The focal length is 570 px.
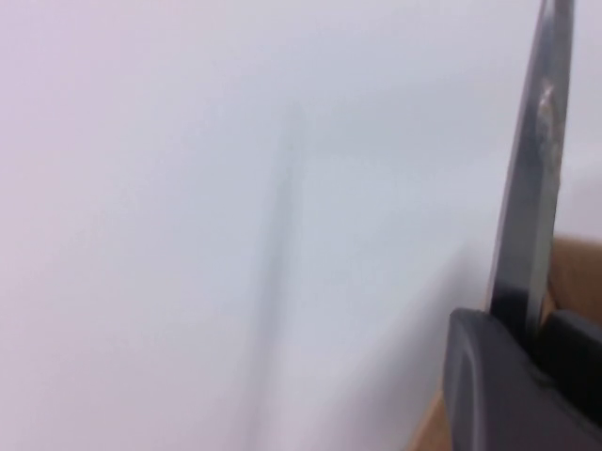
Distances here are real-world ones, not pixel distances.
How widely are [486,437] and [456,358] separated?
0.039m

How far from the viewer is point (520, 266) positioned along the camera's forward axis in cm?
11.2

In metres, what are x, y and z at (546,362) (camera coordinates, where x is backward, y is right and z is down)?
(-0.109, 0.047, 0.024)

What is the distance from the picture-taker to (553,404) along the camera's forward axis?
0.076 m

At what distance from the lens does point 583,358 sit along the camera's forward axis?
96 millimetres

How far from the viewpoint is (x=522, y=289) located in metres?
0.112

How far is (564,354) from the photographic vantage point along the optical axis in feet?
0.333

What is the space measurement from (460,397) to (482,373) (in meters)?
0.018

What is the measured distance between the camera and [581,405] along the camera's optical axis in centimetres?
9.7

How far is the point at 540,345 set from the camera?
4.41 inches

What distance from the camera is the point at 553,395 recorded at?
0.261ft

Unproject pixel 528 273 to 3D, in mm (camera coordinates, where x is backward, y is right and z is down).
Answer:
(-112, 45, 7)

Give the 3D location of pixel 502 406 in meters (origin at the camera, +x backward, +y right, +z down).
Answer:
(-0.075, 0.027, 0.022)

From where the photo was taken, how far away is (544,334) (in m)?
0.110
